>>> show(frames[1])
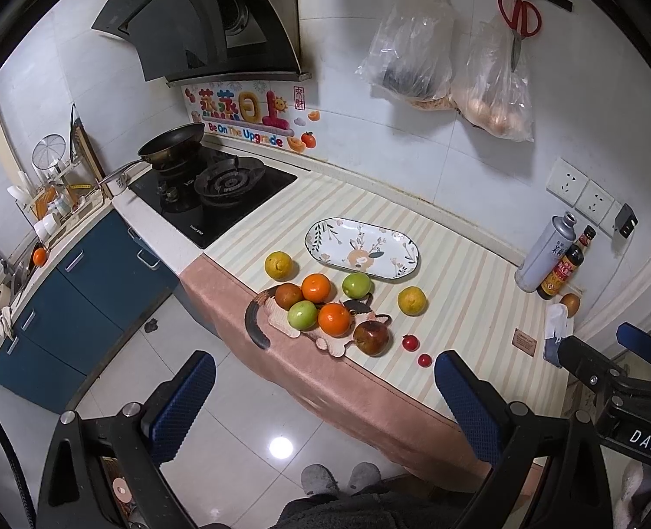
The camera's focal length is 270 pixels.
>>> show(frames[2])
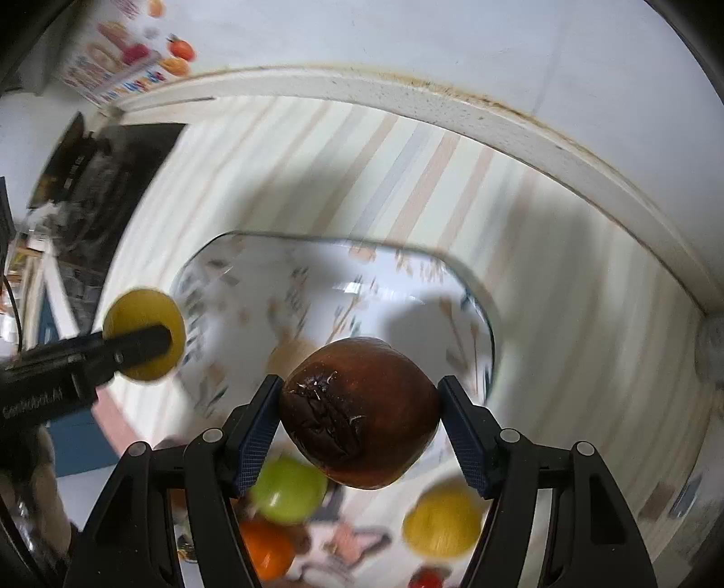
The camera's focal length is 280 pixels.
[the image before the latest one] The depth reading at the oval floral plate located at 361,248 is 26 inches.
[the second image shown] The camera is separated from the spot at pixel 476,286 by 8 inches.
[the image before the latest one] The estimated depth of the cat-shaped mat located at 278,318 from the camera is 21 inches.
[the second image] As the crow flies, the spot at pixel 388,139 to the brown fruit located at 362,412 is 9 inches.
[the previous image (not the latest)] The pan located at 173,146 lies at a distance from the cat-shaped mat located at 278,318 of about 31 inches.
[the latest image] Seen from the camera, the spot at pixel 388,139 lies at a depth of 9 inches.
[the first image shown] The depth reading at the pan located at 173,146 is 32 inches.
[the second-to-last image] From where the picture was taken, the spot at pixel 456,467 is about 13 inches away.
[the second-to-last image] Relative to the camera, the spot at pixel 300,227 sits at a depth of 28 inches.
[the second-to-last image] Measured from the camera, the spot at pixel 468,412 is 3 inches away.
